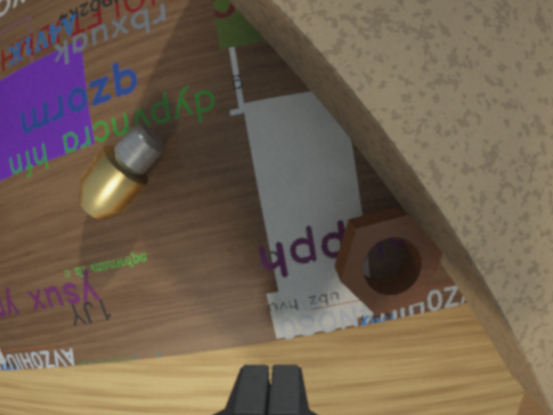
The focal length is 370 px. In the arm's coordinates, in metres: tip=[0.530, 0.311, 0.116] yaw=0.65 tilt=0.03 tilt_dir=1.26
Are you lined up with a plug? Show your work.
Plug: pixel (119, 172)
Spot straight below the gripper: (274, 346)
Error right in the image: about -0.047 m
Error up in the image: about 0.074 m
Image right, in the arm's axes = (cos(yaw), sin(yaw)) = (cos(0.65), sin(0.65)) = (0.796, 0.605)
Image up, in the arm's axes = (-sin(yaw), cos(yaw)) = (-0.605, 0.796)
Move = error right * image right + error up * image up = -0.047 * (0.796, 0.605) + 0.074 * (-0.605, 0.796) = (-0.082, 0.030) m
Target = tip + move = (0.530, 0.311) + (-0.082, 0.030) = (0.448, 0.341) m
Length of the move = sqrt((-0.082)^2 + 0.030^2) = 0.087 m
Lined up (within 0.02 m)? 0.087 >= 0.02, so no
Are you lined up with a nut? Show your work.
Nut: pixel (395, 285)
Spot straight below the gripper: (274, 346)
Error right in the image: about 0.045 m
Error up in the image: about 0.030 m
Image right, in the arm's axes = (cos(yaw), sin(yaw)) = (cos(0.65), sin(0.65)) = (0.796, 0.605)
Image up, in the arm's axes = (-sin(yaw), cos(yaw)) = (-0.605, 0.796)
Move = error right * image right + error up * image up = 0.045 * (0.796, 0.605) + 0.030 * (-0.605, 0.796) = (0.018, 0.051) m
Target = tip + move = (0.530, 0.311) + (0.018, 0.051) = (0.548, 0.362) m
Length of the move = sqrt(0.018^2 + 0.051^2) = 0.054 m
Lined up (within 0.02 m)? 0.054 >= 0.02, so no
